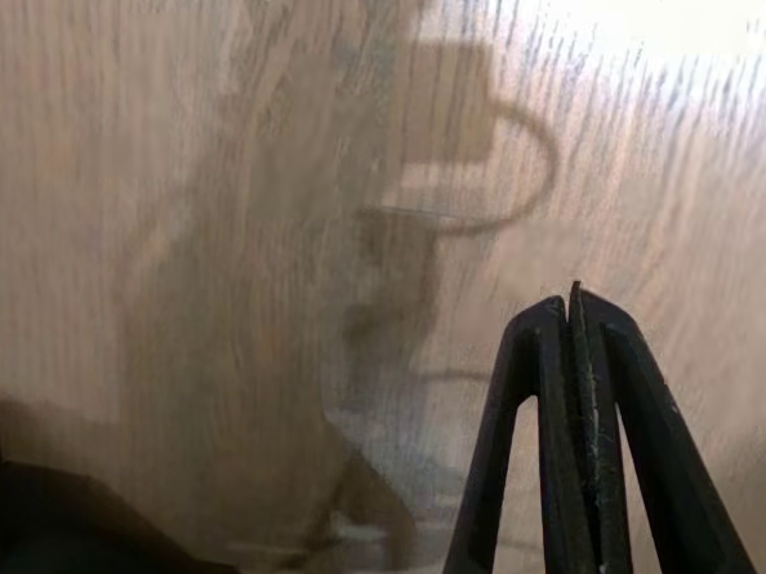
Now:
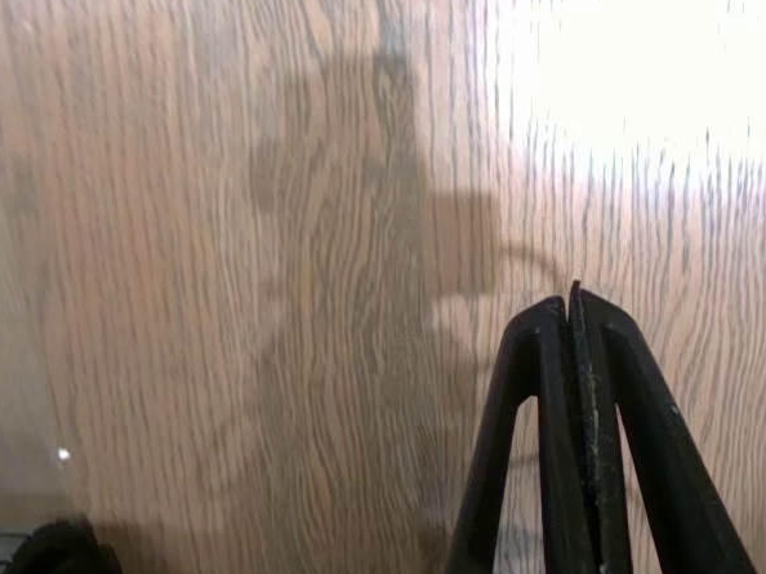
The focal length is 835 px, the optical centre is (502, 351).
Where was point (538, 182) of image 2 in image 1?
[530, 103]
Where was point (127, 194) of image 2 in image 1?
[41, 25]
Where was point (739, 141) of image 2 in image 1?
[760, 98]
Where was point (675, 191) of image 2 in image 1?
[678, 142]
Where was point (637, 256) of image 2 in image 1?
[622, 205]
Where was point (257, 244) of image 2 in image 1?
[194, 114]
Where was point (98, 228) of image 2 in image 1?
[3, 61]
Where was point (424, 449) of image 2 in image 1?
[354, 372]
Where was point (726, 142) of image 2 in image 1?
[746, 96]
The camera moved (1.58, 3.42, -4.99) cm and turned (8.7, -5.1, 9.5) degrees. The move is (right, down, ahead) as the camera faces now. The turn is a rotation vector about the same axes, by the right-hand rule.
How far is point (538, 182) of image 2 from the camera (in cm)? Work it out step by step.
In image 1: (530, 103)
Lens distortion: small
With the camera's turn undone = (530, 103) rotated by (-8.7, 5.1, -9.5) degrees = (572, 227)
Shift in y = 227 - 182 = 45 px
Pixels from centre = 227 - 351 = -124 px
Depth = (focal length * move down - pixels from centre * move ahead) / shift = (835 * 3.42 - (-124) * (-4.99)) / 45 = (2855.7 - 618.76) / 45 = 2236.94 / 45 = 49.7 cm
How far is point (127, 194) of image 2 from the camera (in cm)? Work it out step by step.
In image 1: (41, 25)
Lens distortion: small
With the camera's turn undone = (41, 25) rotated by (-8.7, 5.1, -9.5) degrees = (116, 241)
Shift in y = 241 - 194 = 47 px
Pixels from centre = 241 - 351 = -110 px
Depth = (focal length * move down - pixels from centre * move ahead) / shift = (835 * 3.42 - (-110) * (-4.99)) / 47 = (2855.7 - 548.9) / 47 = 2306.8 / 47 = 49.1 cm
